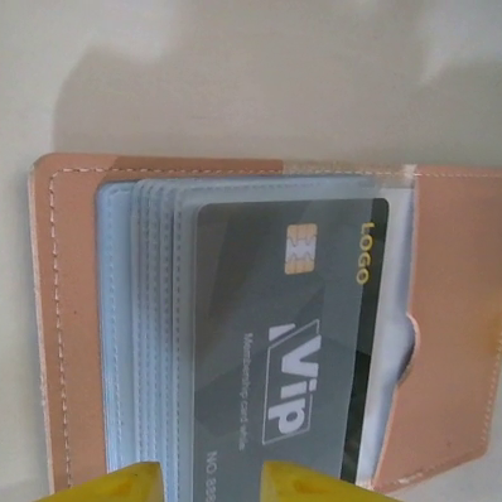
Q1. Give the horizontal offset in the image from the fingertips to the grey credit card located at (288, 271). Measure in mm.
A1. right: 17 millimeters

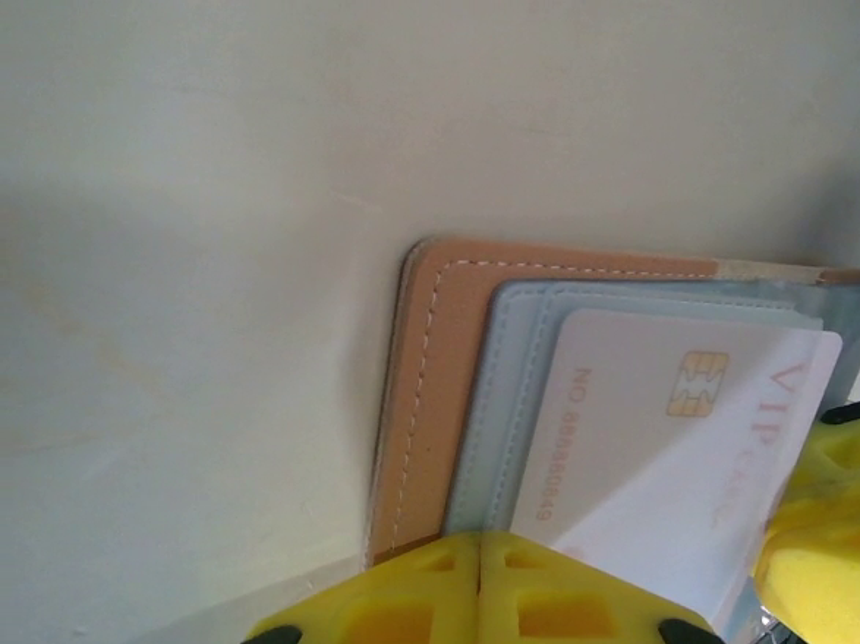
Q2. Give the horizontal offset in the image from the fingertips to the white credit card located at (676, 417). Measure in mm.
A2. right: 34 millimeters

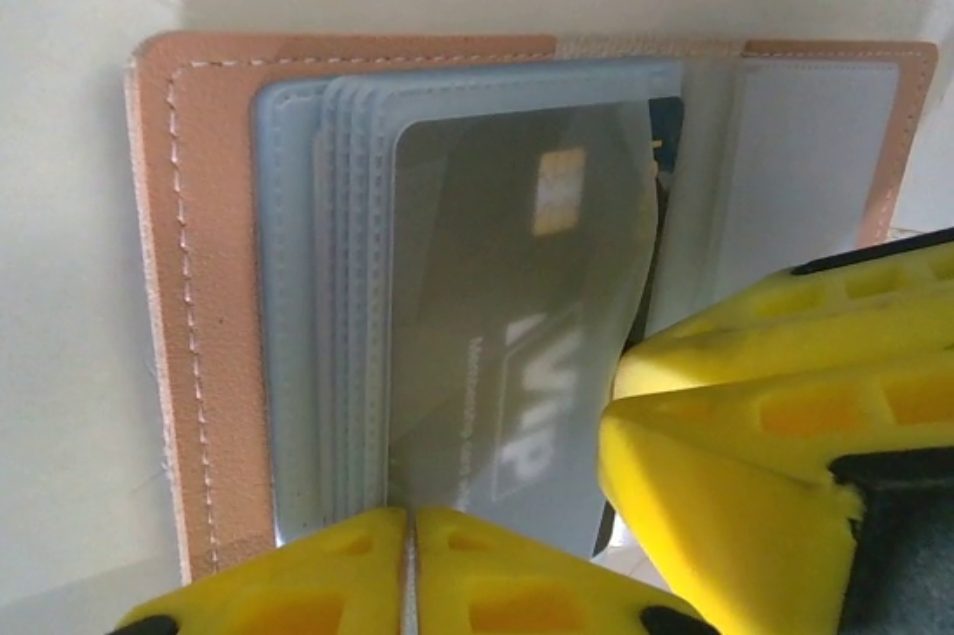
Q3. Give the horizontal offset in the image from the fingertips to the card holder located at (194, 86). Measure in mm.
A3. left: 22 millimeters

